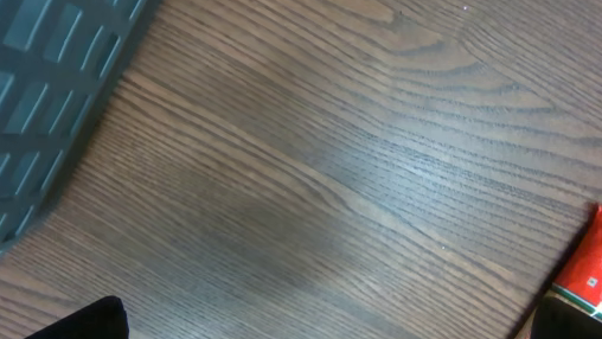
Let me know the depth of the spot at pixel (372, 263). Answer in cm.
27.2 centimeters

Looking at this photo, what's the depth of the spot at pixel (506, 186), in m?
0.268 meters

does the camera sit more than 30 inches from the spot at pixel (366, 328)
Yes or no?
no

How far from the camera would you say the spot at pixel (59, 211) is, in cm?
27.6 centimeters

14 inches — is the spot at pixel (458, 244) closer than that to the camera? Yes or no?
yes

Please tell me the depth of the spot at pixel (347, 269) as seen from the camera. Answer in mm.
273 millimeters

